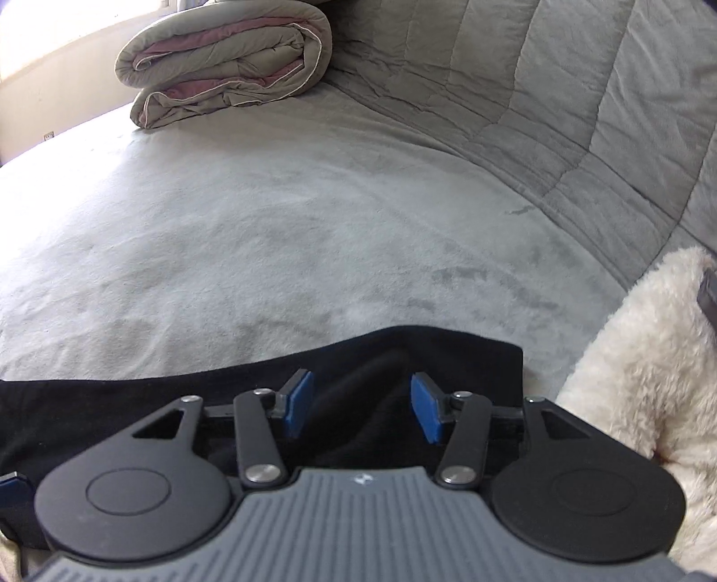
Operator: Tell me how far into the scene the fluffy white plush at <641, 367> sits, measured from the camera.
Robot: Its depth is about 144 mm.
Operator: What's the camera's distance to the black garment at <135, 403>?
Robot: Maybe 177 mm.
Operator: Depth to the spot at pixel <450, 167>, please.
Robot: Maybe 375 mm.
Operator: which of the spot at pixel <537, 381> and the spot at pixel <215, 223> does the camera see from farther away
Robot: The more distant is the spot at pixel <215, 223>.
